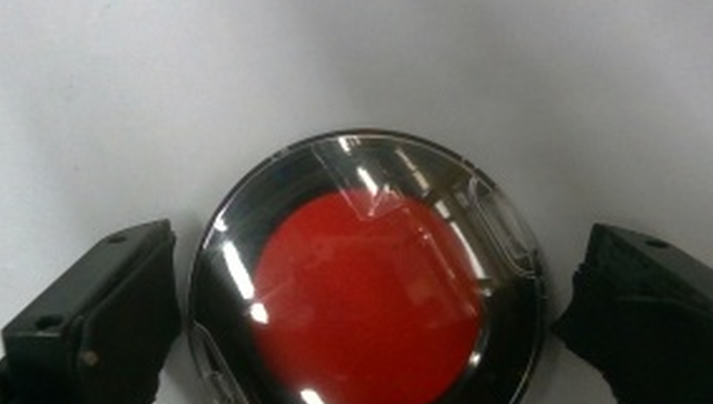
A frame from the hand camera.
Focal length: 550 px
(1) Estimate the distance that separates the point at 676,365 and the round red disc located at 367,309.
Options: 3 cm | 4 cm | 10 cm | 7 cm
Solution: 4 cm
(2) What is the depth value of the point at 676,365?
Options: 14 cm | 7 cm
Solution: 7 cm
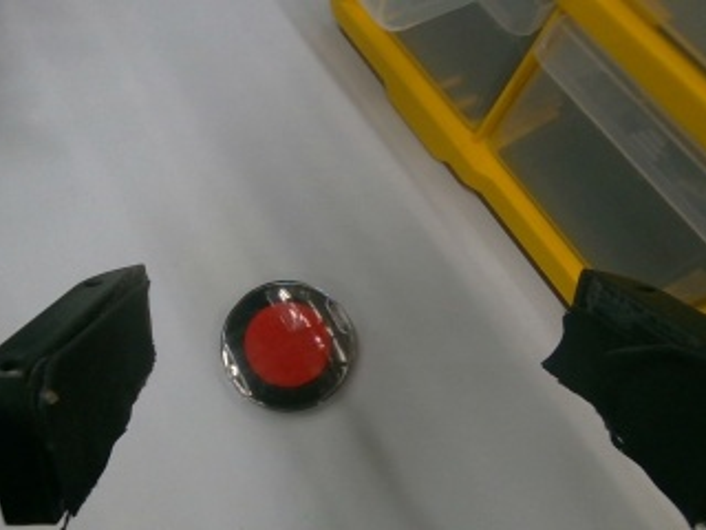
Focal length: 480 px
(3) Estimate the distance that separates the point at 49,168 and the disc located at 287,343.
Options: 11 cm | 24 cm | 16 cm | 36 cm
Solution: 16 cm
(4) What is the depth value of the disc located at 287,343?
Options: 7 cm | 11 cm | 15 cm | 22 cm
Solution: 22 cm
